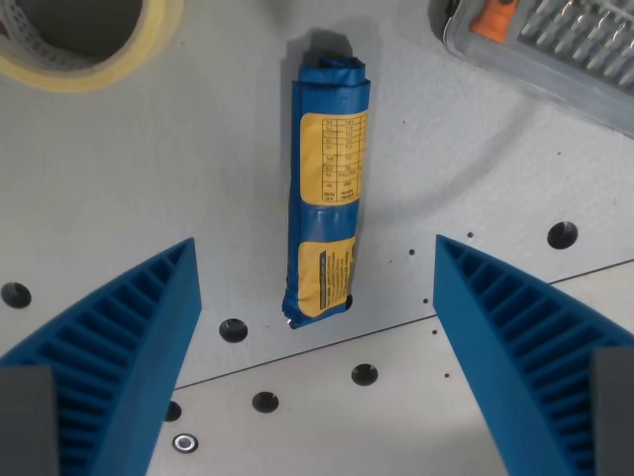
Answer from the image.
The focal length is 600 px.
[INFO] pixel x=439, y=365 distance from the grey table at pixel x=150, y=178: 0.22 metres
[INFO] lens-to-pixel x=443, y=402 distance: 0.42 metres
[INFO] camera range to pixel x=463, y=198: 0.35 metres
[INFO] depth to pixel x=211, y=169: 0.34 metres
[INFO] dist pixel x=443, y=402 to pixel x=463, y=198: 0.15 metres
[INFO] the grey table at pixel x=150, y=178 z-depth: 0.34 metres
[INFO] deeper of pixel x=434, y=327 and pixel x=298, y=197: pixel x=434, y=327
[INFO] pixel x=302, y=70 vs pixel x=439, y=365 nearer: pixel x=302, y=70
